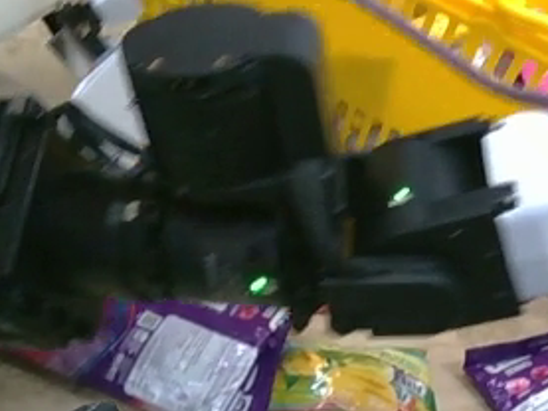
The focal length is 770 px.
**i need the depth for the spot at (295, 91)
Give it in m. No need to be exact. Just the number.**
0.26

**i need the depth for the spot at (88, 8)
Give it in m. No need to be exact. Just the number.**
0.38

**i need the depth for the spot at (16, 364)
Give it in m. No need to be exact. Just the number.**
0.48

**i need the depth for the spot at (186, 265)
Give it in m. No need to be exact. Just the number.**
0.31

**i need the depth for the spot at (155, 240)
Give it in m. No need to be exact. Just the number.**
0.31

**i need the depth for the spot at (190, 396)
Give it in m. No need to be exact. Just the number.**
0.46

